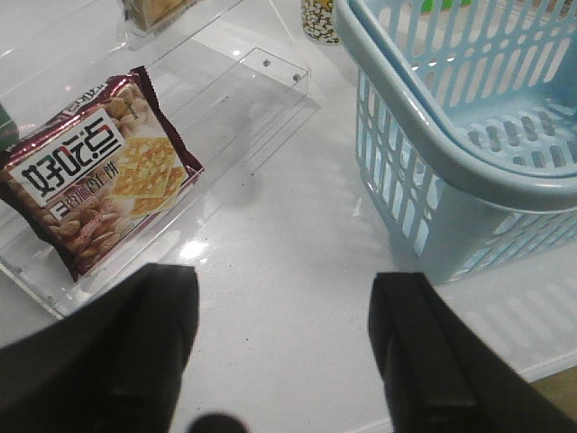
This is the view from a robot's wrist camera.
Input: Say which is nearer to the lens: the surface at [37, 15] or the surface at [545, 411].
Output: surface at [545, 411]
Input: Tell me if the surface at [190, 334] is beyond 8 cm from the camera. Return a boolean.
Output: True
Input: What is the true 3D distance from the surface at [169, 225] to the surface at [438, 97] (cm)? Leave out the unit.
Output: 29.7
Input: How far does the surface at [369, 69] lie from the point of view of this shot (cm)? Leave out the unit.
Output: 27.9
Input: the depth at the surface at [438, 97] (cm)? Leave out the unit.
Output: 45.3
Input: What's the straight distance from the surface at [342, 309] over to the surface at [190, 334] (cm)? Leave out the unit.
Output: 27.6
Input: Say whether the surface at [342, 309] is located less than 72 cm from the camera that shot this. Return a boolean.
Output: True
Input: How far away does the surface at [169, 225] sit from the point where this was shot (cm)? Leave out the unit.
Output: 41.9
